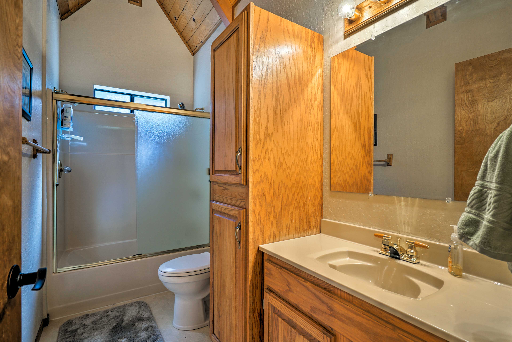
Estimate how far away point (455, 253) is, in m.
0.886
